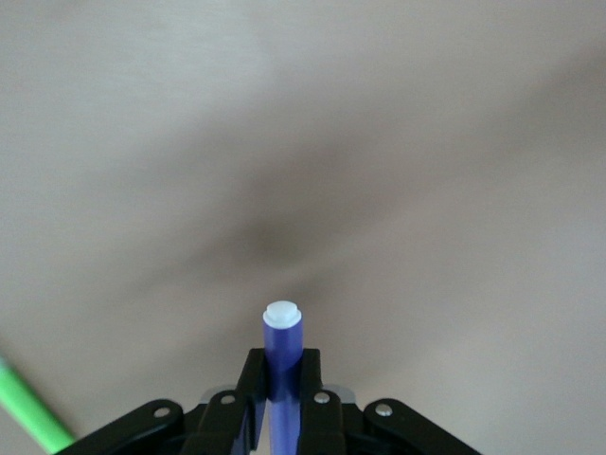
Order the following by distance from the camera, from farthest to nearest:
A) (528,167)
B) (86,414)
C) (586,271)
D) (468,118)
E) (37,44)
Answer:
(586,271) > (86,414) > (528,167) > (468,118) > (37,44)

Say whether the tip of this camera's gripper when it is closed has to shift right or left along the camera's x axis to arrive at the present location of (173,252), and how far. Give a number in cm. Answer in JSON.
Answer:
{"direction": "left", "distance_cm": 8.6}

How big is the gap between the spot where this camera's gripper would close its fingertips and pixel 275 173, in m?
0.138

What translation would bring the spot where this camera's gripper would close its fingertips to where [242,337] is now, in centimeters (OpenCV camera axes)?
(-4.2, 2.5, 13.8)

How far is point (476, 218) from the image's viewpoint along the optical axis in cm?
29.5

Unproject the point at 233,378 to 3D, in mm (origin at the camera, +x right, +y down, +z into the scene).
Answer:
(-63, 127, 316)

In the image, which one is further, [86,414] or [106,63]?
[86,414]

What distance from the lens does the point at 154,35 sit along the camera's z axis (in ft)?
0.704

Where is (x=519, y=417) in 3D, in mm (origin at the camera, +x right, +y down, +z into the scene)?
(232, 202, 395)

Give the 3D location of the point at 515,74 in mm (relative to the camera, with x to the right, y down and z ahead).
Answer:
(148, -111, 256)

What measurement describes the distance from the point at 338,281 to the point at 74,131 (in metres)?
0.211

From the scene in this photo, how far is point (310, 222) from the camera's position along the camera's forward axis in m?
0.274

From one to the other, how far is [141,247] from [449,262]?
24.2cm

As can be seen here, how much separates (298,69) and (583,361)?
0.405 m

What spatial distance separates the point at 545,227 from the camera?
0.309 m

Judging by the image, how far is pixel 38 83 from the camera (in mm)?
215

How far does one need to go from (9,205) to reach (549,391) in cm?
51.2

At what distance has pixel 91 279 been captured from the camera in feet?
0.866

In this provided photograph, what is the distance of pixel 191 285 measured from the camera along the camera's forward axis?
0.913 ft

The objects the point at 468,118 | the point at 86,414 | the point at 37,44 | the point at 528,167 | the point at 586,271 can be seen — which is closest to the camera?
the point at 37,44

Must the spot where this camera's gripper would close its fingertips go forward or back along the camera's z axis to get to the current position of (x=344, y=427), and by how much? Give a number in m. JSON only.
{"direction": "back", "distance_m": 0.059}

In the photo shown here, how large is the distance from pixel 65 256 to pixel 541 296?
39.7 cm

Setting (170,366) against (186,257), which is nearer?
(186,257)

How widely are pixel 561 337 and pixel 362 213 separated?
0.257 m

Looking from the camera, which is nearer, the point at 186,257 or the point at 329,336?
the point at 186,257

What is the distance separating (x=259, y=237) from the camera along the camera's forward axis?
0.272m

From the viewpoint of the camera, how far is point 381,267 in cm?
29.8
